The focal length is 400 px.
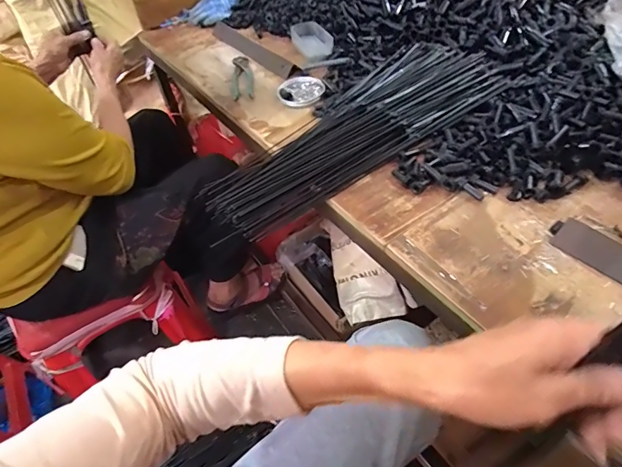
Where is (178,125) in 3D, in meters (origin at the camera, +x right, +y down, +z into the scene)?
(-0.395, -0.321, 1.160)

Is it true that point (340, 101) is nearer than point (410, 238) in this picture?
No

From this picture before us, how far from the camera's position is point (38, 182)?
1.903ft

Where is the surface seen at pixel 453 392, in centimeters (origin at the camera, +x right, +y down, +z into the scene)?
(8.5, 9.5, 25.1)

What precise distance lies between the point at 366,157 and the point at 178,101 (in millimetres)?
775

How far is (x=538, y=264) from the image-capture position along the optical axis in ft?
1.635

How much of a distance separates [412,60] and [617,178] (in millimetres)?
381

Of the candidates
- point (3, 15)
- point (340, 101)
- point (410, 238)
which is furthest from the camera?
point (3, 15)

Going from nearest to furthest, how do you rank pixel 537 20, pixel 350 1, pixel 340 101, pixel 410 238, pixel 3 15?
1. pixel 410 238
2. pixel 340 101
3. pixel 537 20
4. pixel 350 1
5. pixel 3 15

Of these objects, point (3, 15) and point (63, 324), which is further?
point (3, 15)

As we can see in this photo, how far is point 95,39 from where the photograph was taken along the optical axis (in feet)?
2.753

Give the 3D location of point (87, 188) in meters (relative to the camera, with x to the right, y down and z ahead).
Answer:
(-0.380, -0.076, 0.654)

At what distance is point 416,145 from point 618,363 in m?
0.444

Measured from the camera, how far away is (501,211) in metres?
0.553

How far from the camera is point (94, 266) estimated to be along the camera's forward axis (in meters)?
0.716

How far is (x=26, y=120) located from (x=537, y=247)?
0.676m

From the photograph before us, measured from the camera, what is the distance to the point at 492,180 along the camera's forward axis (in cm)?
57.6

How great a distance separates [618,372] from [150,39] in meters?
1.101

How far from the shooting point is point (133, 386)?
0.327 meters

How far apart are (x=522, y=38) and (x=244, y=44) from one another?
23.07 inches

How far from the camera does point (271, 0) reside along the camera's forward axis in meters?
0.985

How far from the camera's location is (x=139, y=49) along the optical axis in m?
1.142

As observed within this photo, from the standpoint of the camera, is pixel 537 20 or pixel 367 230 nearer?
pixel 367 230
